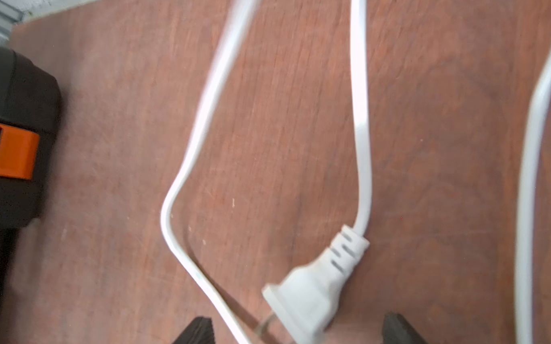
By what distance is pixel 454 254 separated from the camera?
0.288 ft

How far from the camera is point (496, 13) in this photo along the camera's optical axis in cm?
9.4

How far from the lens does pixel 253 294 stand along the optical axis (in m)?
0.13

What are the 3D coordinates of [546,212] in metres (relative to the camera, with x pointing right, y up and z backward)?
(0.087, -0.012, -0.077)

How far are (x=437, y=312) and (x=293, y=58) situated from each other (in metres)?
0.12

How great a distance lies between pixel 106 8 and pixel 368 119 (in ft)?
0.89

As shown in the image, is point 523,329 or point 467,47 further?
point 467,47

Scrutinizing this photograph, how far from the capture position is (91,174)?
9.19 inches

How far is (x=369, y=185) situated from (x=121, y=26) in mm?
248

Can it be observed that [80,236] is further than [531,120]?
Yes

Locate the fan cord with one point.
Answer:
[361, 108]

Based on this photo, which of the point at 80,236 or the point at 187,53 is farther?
the point at 80,236

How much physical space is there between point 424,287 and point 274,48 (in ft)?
0.43

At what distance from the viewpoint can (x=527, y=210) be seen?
0.08 metres

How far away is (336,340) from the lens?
4.18 inches

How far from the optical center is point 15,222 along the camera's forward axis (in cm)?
24.6

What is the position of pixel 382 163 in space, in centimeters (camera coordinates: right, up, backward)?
(4.4, 0.3, -10.7)

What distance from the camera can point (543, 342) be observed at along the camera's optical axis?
2.85 inches
